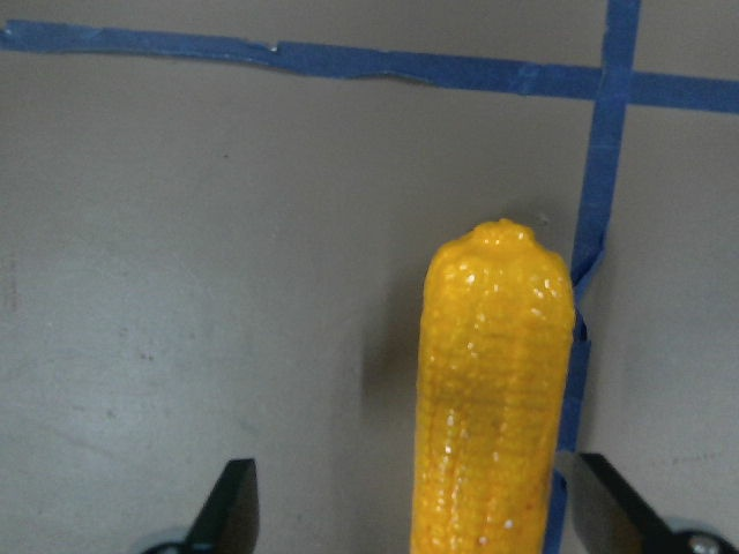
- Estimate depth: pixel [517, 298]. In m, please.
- 0.135 m
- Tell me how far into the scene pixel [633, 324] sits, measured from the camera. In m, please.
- 0.173 m
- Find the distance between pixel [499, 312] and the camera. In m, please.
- 0.136 m
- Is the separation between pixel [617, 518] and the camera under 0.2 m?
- yep
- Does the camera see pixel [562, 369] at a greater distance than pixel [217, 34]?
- nope
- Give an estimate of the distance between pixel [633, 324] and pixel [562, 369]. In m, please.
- 0.048 m
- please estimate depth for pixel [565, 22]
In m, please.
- 0.161 m
